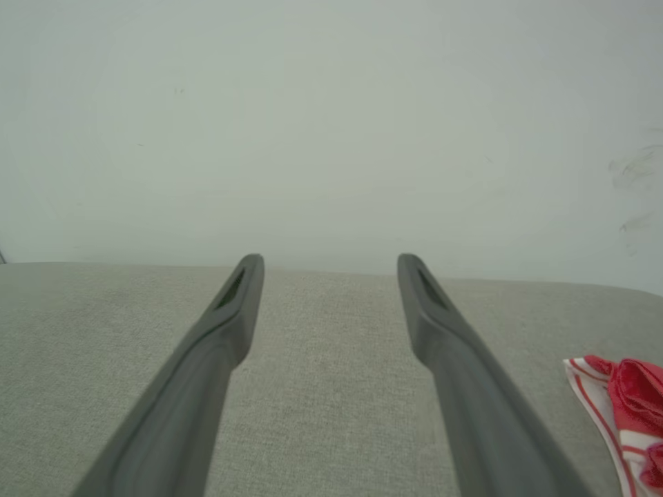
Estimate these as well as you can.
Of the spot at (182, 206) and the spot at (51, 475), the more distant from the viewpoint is the spot at (182, 206).
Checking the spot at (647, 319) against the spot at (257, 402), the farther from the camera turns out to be the spot at (647, 319).
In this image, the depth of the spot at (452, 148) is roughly 54.0 cm.
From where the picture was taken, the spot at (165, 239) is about 72.8 cm away.
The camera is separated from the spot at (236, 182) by 63.6 cm.
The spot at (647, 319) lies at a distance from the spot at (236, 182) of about 62.5 cm.
